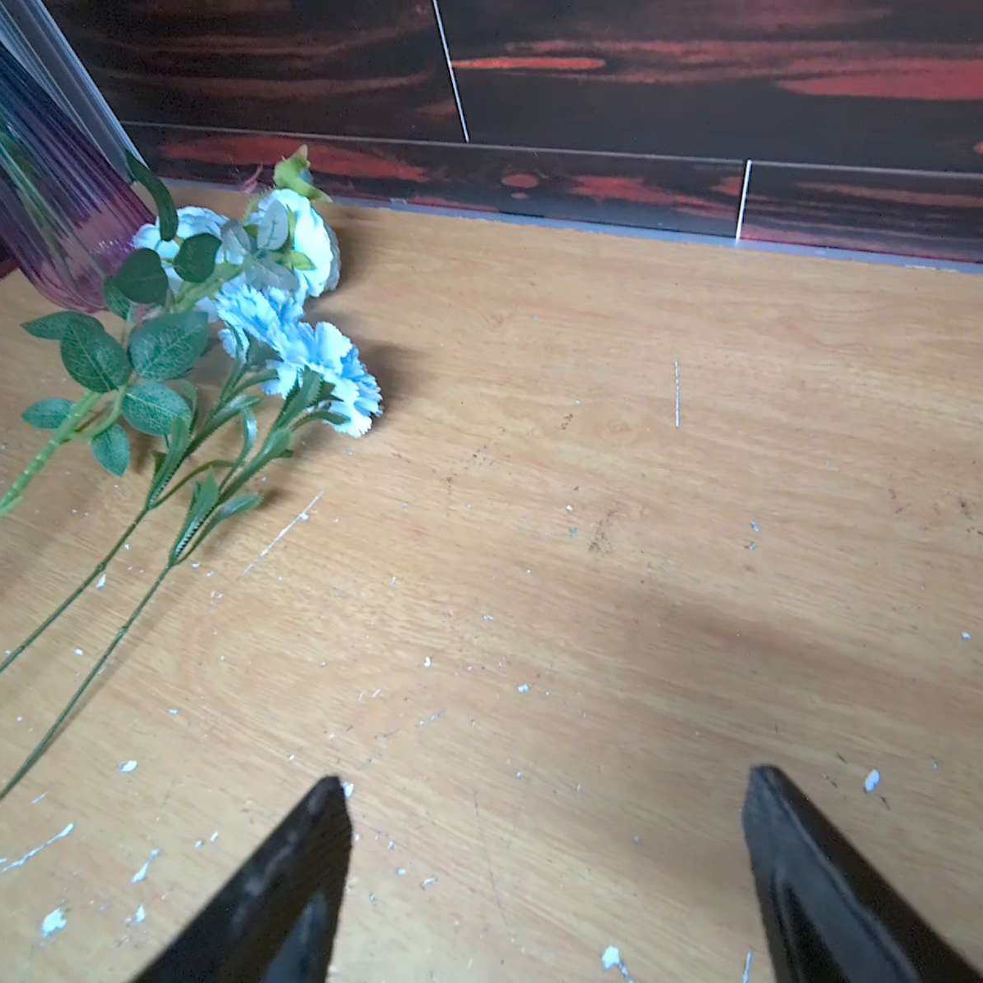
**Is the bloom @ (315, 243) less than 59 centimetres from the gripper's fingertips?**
Yes

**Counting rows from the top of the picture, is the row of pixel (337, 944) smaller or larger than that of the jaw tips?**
Larger

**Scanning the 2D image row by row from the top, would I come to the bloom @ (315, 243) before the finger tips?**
Yes

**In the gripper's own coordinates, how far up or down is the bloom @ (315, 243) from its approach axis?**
5.7 centimetres up

